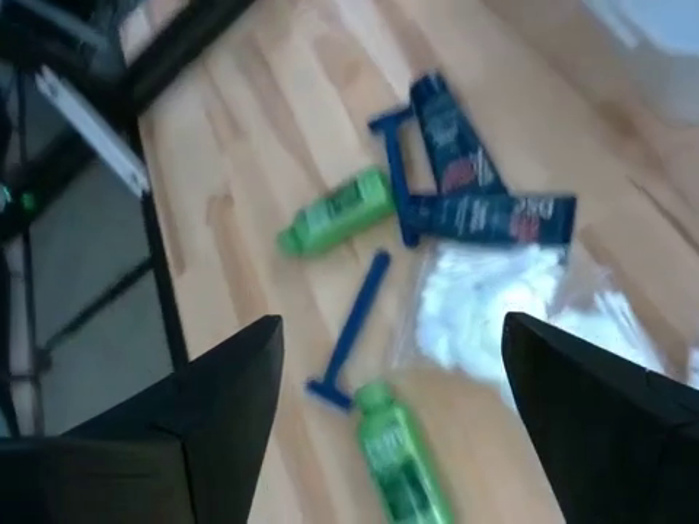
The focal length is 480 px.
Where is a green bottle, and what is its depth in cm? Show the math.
Location: (395, 450)
Endpoints: (370, 468), (426, 447)
Size in the image = sqrt((426 - 370)^2 + (468 - 447)^2) = 60 px
Real size: about 3.6 cm
Distance = focal length * real size / size in the image = 480 * 3.6 / 60 = 28.8 cm
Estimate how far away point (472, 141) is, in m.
0.325
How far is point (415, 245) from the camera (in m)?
0.335
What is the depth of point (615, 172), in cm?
28.4
